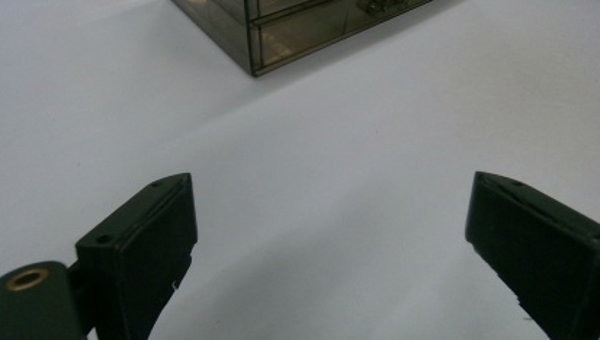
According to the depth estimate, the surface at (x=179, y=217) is 8 centimeters from the camera.
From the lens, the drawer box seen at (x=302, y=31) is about 20 centimeters away.
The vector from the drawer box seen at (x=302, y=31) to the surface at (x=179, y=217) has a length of 16 centimeters.
